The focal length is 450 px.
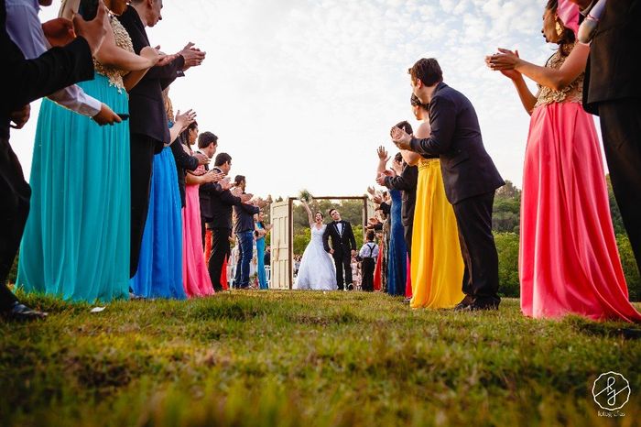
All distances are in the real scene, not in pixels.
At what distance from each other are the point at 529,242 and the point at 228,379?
10.4 ft

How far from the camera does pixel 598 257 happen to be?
3436mm

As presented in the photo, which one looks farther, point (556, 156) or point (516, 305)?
point (516, 305)

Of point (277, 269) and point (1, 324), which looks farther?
point (277, 269)

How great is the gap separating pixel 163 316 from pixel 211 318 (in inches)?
12.6

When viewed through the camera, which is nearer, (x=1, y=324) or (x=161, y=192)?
(x=1, y=324)

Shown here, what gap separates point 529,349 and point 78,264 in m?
3.18

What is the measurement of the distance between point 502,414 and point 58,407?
4.19 feet

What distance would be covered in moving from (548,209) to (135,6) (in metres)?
4.48

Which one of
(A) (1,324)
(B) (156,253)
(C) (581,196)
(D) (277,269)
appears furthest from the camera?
(D) (277,269)

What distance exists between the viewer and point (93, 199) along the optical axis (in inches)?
141

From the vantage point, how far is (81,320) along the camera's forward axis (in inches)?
99.6

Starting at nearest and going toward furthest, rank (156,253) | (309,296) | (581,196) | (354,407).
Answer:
1. (354,407)
2. (581,196)
3. (156,253)
4. (309,296)

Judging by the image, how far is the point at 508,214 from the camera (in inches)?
1299

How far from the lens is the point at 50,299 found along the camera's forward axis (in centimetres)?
291

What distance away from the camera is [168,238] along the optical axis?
5.27 metres

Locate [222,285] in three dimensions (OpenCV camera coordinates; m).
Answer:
(-2.24, 1.65, 10.34)

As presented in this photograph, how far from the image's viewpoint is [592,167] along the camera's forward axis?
3.56 m

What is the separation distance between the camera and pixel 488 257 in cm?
439

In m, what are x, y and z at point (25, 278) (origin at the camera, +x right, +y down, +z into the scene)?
(-2.27, 0.50, 3.46)

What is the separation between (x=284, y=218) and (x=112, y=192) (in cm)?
1583

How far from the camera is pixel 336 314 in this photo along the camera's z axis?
3.15 meters

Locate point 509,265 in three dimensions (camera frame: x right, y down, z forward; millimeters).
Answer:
(7317, 2002, 17391)
